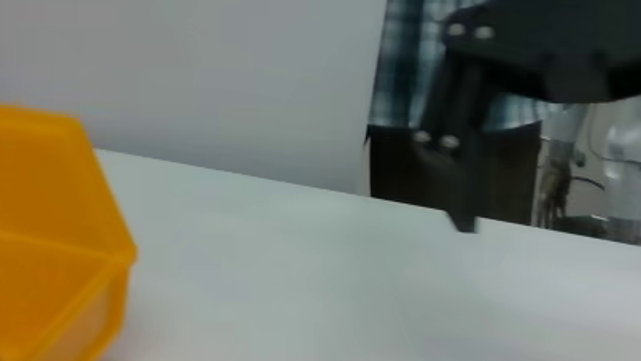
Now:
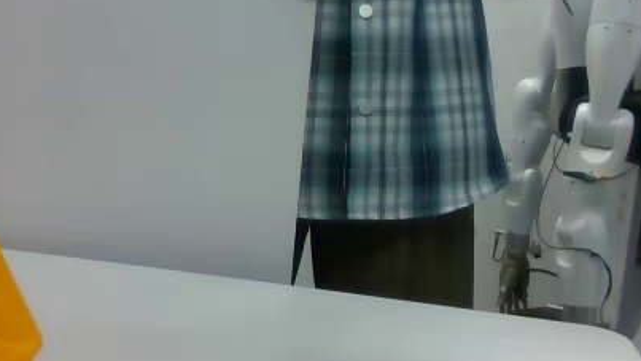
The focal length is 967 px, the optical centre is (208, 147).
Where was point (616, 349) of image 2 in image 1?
out of view
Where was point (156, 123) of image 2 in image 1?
[230, 23]
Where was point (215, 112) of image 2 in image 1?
[291, 14]
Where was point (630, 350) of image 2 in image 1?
out of view
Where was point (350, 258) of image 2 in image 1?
[411, 168]
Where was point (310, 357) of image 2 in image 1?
[388, 273]
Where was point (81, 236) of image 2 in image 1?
[148, 134]
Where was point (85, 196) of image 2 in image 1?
[153, 94]
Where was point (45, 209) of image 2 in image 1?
[112, 105]
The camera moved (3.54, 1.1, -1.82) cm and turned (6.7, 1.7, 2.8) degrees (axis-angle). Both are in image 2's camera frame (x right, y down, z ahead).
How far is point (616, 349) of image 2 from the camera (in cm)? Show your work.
Match in image 1: out of view, so can't triangulate
Depth ≈ 69.5 cm
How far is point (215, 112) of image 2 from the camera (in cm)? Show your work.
Match in image 1: (291, 14)
Lens distortion: small
With the camera's turn undone = (291, 14) rotated by (-6.7, -1.7, -2.8) degrees = (258, 125)
Disparity in x = 258 - 215 = 43 px
Pixels from centre = 258 - 208 = 50 px
Depth = (focal length × move right - pixels from centre × move ahead) / disparity = (967 × 3.54 - 50 × (-1.82)) / 43 = (3423.18 - (-91)) / 43 = 3514.18 / 43 = 81.7 cm
